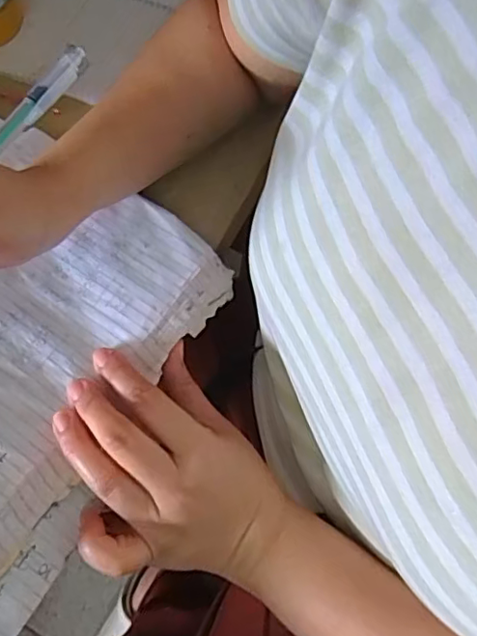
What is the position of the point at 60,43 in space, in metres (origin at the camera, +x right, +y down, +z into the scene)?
(-0.156, -0.241, 0.464)

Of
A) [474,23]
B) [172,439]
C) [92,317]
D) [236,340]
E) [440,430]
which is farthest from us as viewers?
[236,340]

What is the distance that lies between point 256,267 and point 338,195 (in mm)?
82

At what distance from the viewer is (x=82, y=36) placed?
46.9 centimetres

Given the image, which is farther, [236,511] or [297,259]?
[236,511]

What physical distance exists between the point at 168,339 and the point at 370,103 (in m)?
0.184

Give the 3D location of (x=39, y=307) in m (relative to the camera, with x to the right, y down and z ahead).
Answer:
(-0.125, -0.009, 0.351)

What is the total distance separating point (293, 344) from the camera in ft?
1.004

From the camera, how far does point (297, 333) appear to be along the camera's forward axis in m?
0.299

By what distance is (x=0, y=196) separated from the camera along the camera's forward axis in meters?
0.263

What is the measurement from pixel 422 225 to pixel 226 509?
191mm

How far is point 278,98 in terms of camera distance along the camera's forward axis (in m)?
0.434

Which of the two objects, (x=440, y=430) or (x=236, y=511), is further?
(x=236, y=511)

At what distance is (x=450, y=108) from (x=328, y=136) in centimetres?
6.1

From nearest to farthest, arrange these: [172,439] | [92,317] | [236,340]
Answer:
[172,439], [92,317], [236,340]

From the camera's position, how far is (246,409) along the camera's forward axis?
1.555 feet

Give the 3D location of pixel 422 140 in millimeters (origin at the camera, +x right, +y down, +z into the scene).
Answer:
(71, -71, 223)

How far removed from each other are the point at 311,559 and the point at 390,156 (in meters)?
0.228

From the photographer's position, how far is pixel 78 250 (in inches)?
14.56

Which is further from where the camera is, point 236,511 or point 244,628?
point 244,628

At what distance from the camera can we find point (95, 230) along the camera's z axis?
1.233 ft

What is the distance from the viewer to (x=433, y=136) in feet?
0.721

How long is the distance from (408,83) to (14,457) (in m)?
0.267
